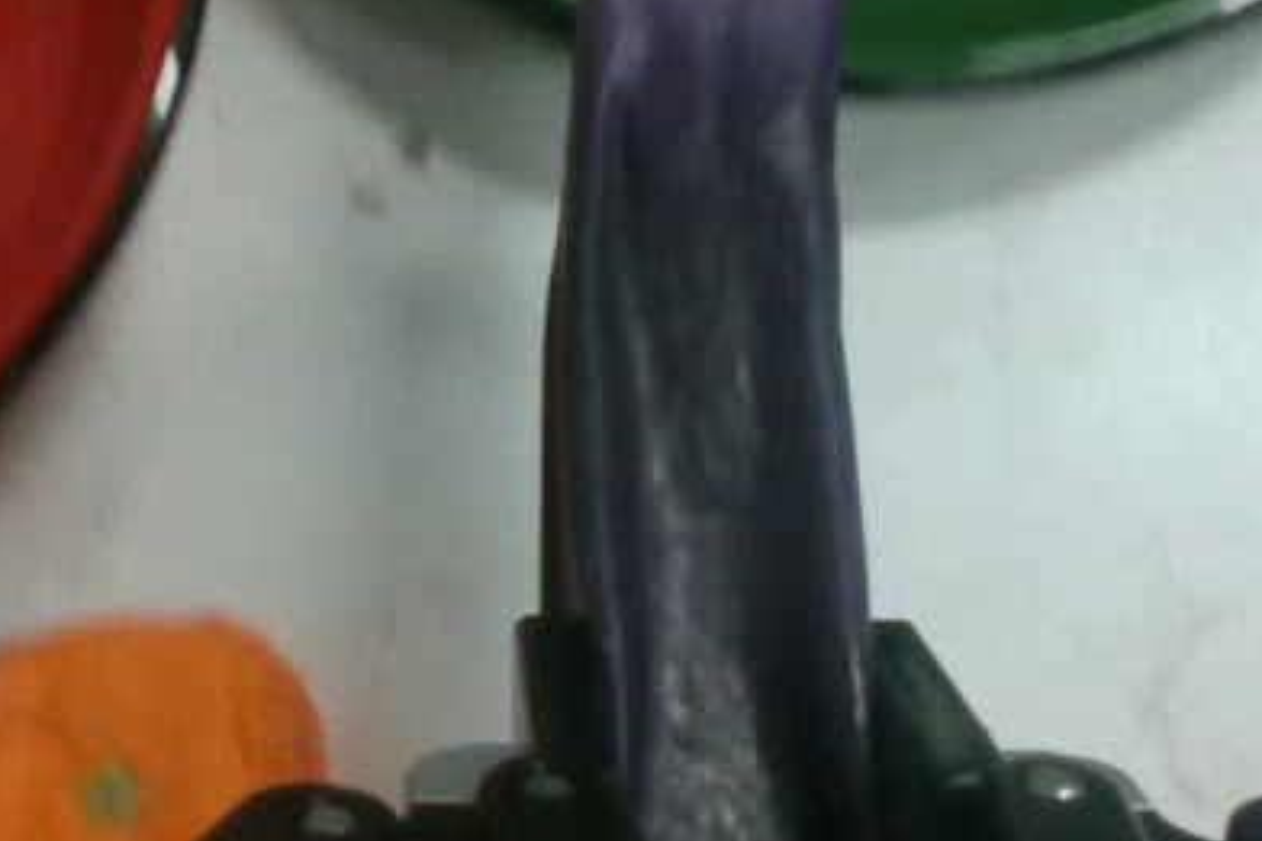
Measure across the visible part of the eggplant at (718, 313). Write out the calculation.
Actual size ≈ 2.7 cm
Edge pixels: (548, 322), (838, 308)
Size in the image = √((838 - 548)² + (322 - 308)²) = 290 px
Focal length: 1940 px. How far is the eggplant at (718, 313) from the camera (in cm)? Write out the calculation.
Distance from the camera = focal length · actual size / size in the image = 1940 · 2.7 / 290 = 18.1 cm
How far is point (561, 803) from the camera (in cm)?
13.0
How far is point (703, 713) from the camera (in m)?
0.17
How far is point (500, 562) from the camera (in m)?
0.30
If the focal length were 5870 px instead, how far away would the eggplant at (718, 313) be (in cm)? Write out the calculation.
Distance from the camera = focal length · actual size / size in the image = 5870 · 2.7 / 290 = 54.7 cm
